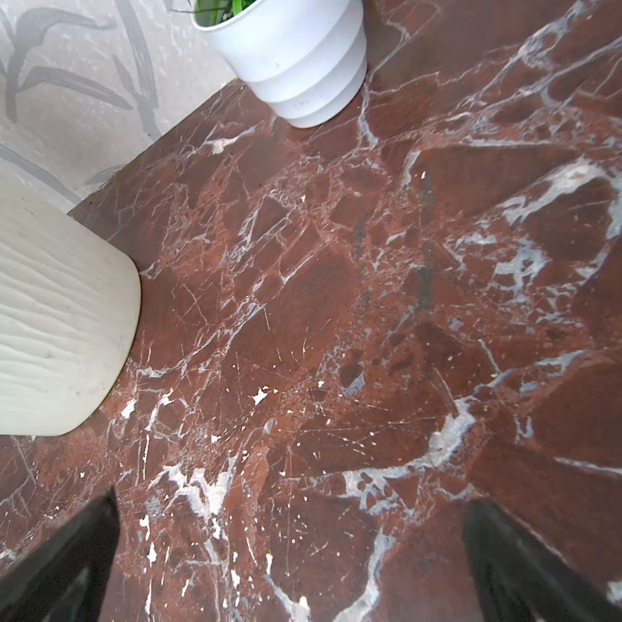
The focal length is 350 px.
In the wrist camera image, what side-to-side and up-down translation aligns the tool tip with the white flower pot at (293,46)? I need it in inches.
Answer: right: 0.4, then up: 5.4
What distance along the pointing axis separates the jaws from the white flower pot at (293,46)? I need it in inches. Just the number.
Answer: 9.9
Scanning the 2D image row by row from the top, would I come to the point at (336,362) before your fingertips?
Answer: yes
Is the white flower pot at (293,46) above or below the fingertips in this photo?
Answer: above
